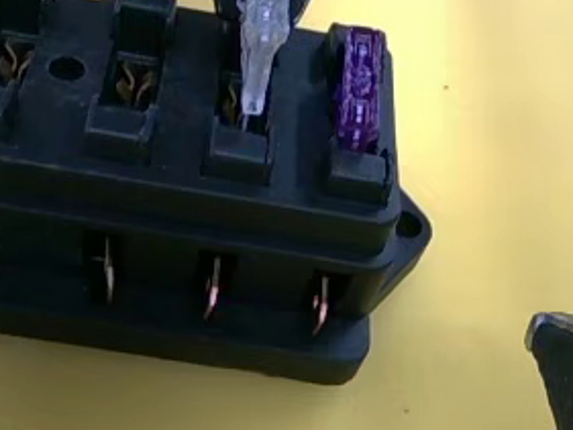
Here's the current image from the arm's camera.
**What distance is the spot at pixel 343,355 from the camera at?**
4.3 inches

**Find the distance between the spot at pixel 202,272 and the camera.**
4.1 inches

**Kindly provide the distance between the spot at pixel 13,129 and the spot at pixel 127,349.**
1.4 inches

**Farther one, the spot at pixel 33,11 or the spot at pixel 541,27?**
The spot at pixel 541,27

**Give me the depth of the spot at pixel 292,145.**
4.1 inches

**does the spot at pixel 127,349 exceed 2 inches in distance from the camera**
Yes

